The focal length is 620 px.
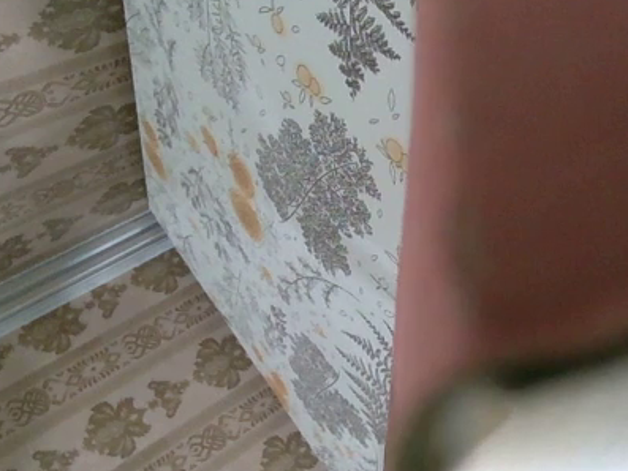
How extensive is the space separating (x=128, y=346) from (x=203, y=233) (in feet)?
0.805

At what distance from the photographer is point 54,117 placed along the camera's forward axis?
53.0cm

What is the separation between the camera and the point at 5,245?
2.148 ft

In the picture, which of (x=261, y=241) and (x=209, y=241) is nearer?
(x=261, y=241)

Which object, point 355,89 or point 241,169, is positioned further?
point 241,169

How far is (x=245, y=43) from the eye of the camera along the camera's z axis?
30.9 cm

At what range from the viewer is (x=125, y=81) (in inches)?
21.34

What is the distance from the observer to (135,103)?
57.8 cm

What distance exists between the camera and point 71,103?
0.527m

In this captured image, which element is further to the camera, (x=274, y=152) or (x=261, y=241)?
(x=261, y=241)

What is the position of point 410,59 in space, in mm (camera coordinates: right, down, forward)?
(32, -59, 208)

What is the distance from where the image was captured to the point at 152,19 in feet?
1.327

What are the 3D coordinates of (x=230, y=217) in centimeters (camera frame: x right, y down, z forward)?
(-6.2, -1.3, 47.6)

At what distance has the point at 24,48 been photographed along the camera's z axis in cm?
45.0

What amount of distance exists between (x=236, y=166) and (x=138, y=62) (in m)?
0.133

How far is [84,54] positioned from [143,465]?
1.449 ft

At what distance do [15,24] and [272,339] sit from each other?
303 millimetres

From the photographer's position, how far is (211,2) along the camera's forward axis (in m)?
0.319

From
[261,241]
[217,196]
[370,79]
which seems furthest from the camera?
[217,196]

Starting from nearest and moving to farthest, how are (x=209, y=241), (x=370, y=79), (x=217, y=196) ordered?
(x=370, y=79)
(x=217, y=196)
(x=209, y=241)

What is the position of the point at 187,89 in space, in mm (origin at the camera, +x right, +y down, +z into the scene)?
(-80, -93, 414)

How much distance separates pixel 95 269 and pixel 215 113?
0.428 meters

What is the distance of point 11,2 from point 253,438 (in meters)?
0.507
